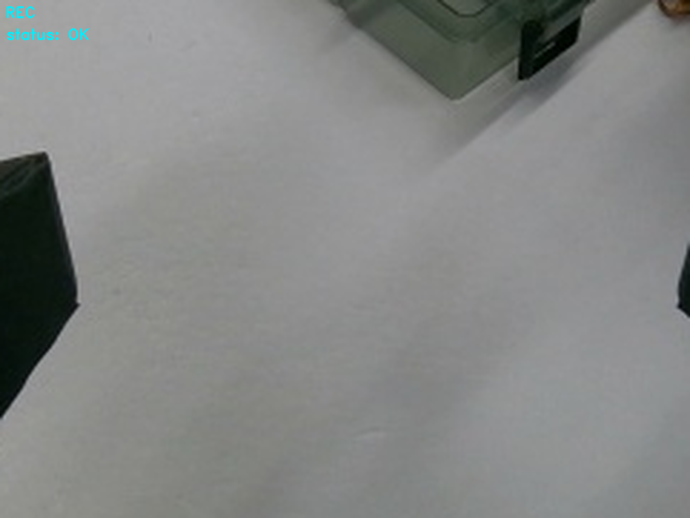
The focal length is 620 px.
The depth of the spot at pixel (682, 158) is 20.6cm.
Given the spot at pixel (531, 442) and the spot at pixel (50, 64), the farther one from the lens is the spot at pixel (50, 64).
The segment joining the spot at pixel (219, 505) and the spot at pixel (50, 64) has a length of 18.0cm.
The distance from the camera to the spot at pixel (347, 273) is 19.5cm.
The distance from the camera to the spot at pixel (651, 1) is 23.8cm.
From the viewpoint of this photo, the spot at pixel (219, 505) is 16.7cm away.
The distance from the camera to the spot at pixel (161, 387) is 18.2cm.
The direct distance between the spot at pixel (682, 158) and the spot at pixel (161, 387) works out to 18.2cm.
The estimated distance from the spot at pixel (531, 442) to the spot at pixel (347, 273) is 7.1cm.
